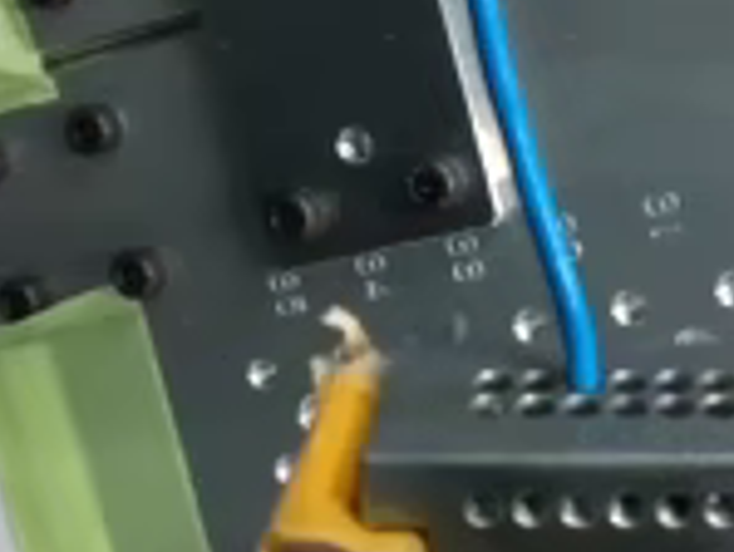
Given pixel (160, 352) and pixel (652, 199), return the one farther from the camera. Tell me briefly.
Answer:
Between pixel (652, 199) and pixel (160, 352), the one that lies farther from the camera is pixel (160, 352).
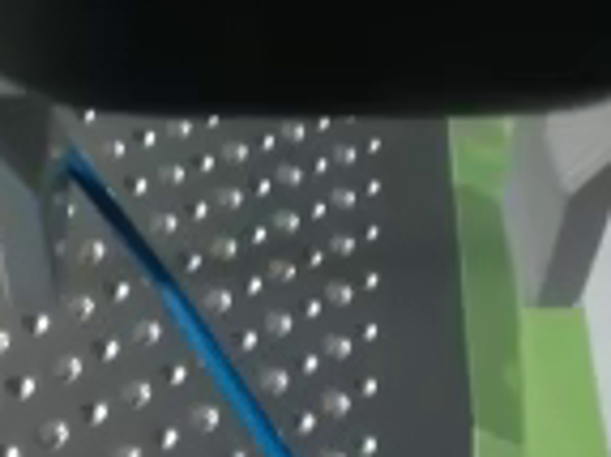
Given pixel (164, 190) and pixel (502, 258), return the one farther from the camera. Tell me briefly.
Answer:
Between pixel (502, 258) and pixel (164, 190), the one that lies farther from the camera is pixel (502, 258).
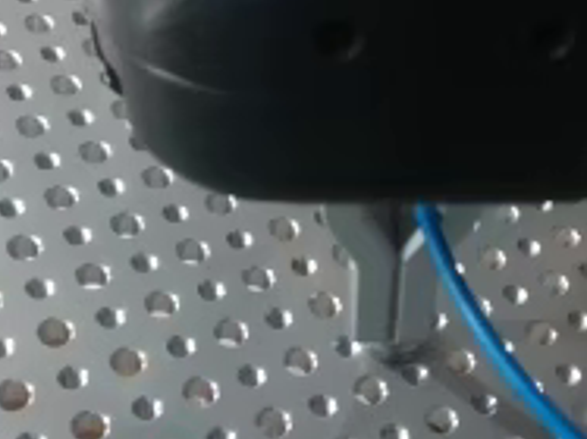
Given pixel (54, 39) and pixel (488, 380), return the one farther from the camera. Tell me briefly.
Answer:
Between pixel (488, 380) and pixel (54, 39), the one that lies farther from the camera is pixel (54, 39).
